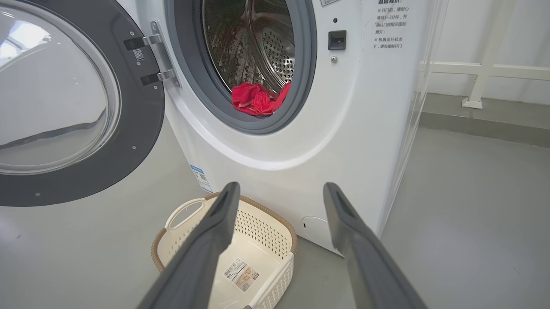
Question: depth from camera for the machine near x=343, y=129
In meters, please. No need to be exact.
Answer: 0.32 m

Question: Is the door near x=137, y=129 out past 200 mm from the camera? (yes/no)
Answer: Yes

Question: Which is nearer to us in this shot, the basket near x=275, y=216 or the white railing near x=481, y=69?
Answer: The basket

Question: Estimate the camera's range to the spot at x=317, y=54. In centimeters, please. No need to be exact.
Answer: 30 cm

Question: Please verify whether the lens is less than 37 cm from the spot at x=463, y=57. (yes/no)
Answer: No

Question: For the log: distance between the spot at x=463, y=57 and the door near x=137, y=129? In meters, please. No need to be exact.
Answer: 1.31 m

